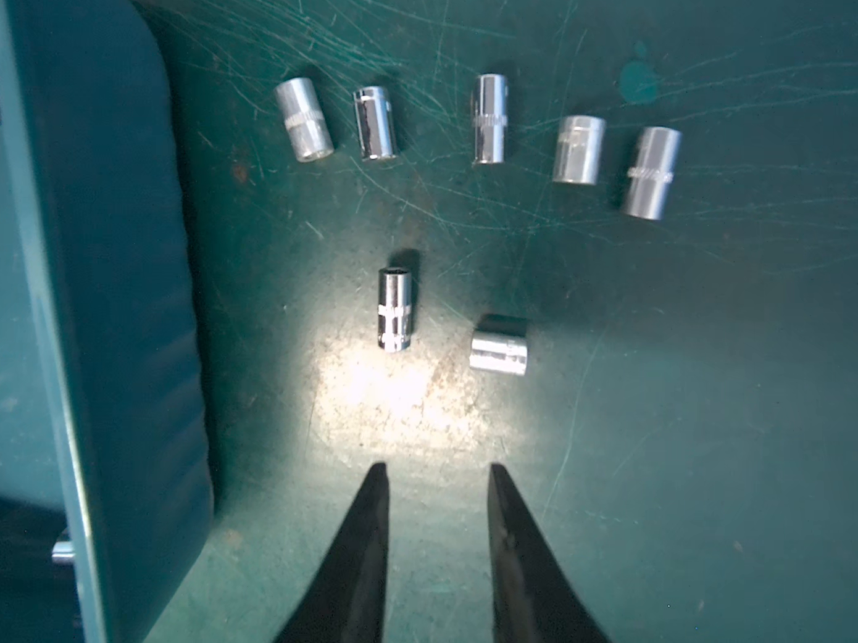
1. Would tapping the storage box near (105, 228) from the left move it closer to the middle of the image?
yes
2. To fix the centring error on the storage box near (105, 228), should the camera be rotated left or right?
left
